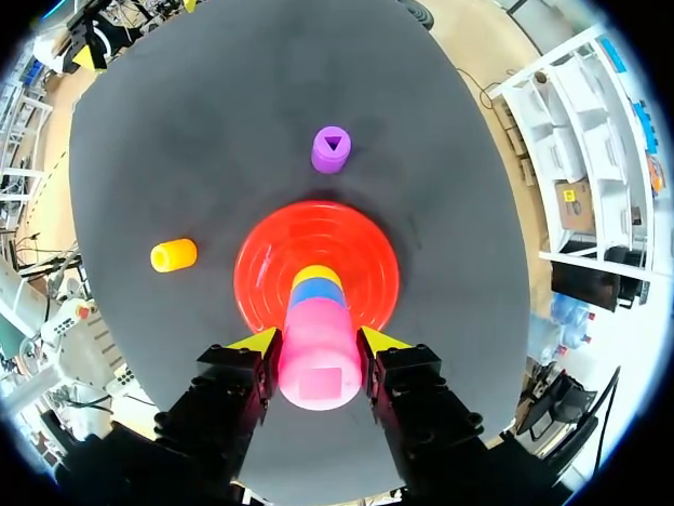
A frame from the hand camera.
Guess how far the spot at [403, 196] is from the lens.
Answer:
9.2 inches or so.
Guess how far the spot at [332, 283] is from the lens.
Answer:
6.2 inches or so.
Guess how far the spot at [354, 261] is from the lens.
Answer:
8.5 inches or so.
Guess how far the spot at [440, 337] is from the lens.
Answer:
10.2 inches or so.
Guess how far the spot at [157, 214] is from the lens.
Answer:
8.4 inches or so.
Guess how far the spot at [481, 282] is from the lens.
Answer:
10.0 inches or so.
